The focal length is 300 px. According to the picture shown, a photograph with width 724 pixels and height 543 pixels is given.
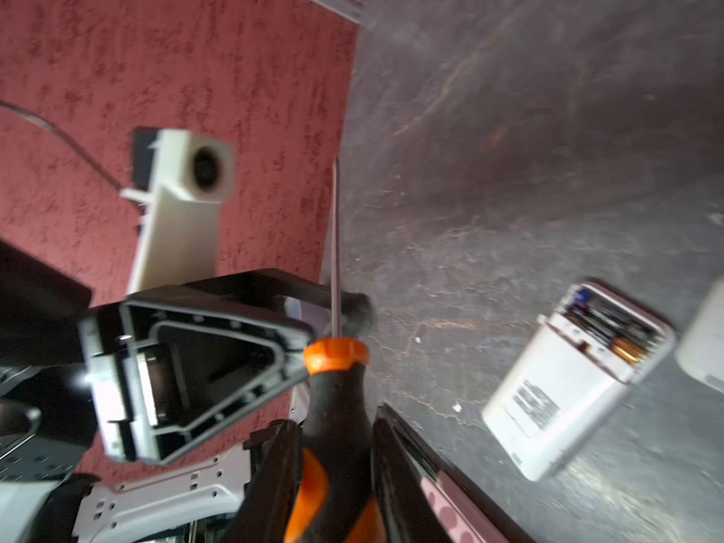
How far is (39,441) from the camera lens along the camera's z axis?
0.164 m

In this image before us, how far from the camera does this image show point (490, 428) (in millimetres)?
260

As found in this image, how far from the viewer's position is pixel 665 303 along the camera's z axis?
193 millimetres

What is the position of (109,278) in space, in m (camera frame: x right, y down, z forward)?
(-0.470, 0.012, 0.519)

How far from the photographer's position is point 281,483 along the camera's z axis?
6.6 centimetres

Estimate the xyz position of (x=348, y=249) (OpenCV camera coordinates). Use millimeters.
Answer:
(-28, -38, 547)

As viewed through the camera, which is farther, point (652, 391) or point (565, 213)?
point (565, 213)

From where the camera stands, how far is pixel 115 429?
0.116 m

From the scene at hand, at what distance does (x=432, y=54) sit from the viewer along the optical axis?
397 mm

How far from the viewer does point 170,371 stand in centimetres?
11.8

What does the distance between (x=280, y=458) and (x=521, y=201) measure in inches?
10.66

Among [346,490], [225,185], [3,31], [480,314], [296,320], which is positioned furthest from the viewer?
[3,31]

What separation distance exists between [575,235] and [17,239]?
29.94 inches

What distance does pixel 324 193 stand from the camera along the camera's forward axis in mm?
696

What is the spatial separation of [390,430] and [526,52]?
32.8 centimetres

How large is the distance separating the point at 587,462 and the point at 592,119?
0.715 ft

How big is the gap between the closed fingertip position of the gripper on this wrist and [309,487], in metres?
0.024

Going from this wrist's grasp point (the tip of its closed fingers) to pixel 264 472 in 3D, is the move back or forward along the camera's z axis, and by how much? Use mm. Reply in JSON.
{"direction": "back", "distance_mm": 27}

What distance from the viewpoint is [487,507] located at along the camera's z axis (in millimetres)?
271

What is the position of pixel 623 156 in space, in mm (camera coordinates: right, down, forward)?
(167, -70, 216)

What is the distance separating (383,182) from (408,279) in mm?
158

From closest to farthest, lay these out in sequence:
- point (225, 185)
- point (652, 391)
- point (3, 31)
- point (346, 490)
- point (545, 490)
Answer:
point (346, 490) → point (225, 185) → point (652, 391) → point (545, 490) → point (3, 31)

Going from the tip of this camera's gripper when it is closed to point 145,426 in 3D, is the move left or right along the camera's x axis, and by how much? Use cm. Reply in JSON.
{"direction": "left", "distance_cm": 7.4}

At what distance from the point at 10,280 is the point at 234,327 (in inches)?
5.13

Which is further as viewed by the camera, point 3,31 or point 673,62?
point 3,31

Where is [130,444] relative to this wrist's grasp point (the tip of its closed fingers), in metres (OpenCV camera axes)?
(-0.085, 0.019, 0.023)

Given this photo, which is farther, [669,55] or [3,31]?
[3,31]
